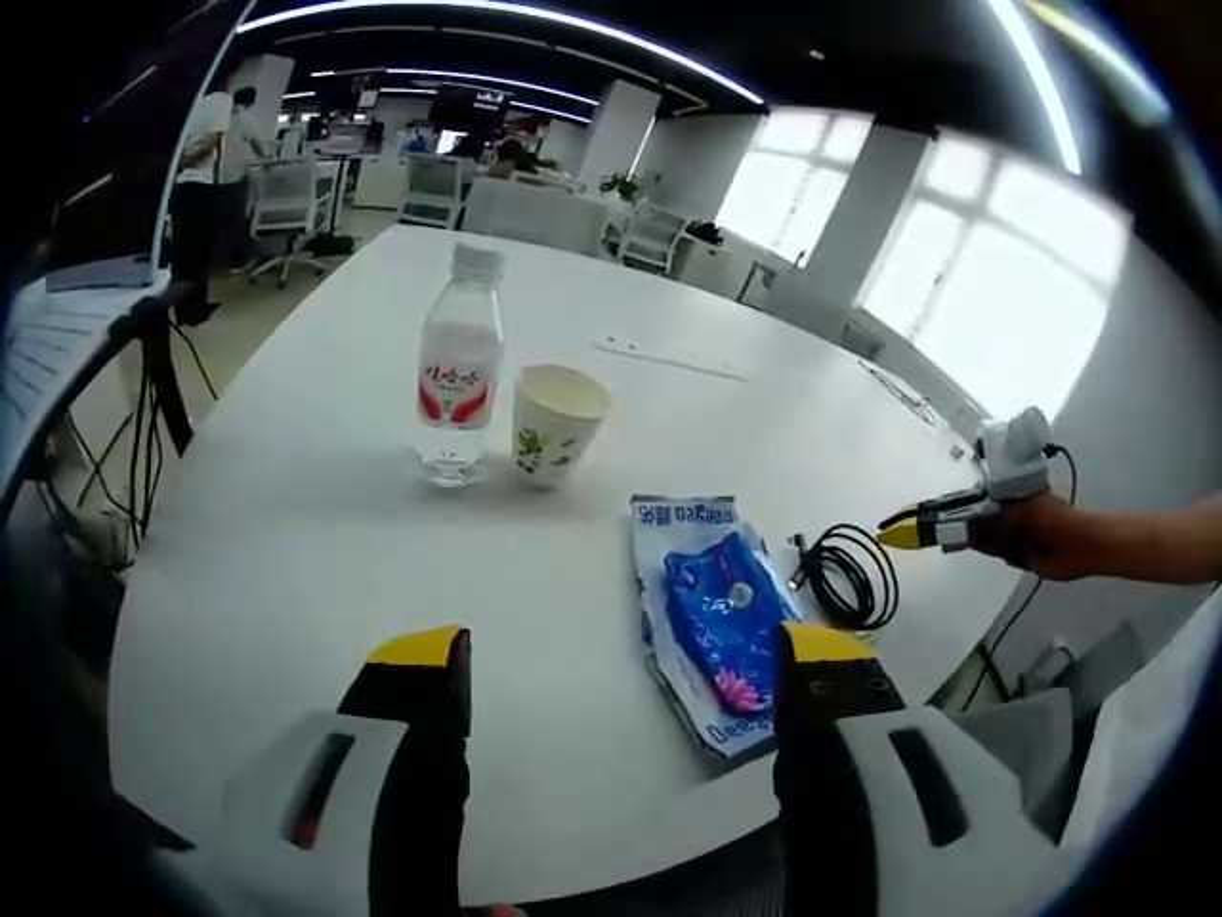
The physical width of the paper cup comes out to 0.064 m.
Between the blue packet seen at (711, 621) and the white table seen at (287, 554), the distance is 0.289 m.
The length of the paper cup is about 0.094 m.
